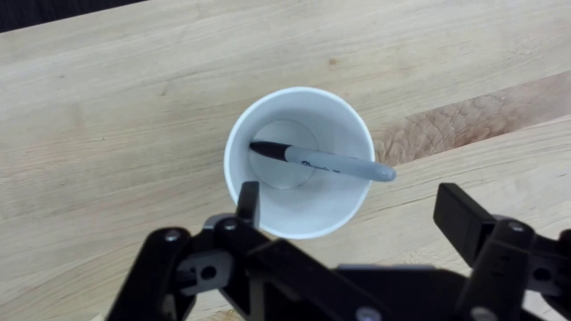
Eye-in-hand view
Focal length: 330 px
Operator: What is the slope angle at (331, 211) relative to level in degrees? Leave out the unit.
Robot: 86
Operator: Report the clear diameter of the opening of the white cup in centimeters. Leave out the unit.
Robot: 8.2
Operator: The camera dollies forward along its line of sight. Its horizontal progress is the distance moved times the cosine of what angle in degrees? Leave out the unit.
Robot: 82
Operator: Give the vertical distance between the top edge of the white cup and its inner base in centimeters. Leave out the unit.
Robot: 10.6
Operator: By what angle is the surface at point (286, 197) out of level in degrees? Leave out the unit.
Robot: 85
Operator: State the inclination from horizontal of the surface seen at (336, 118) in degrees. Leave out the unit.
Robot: 84
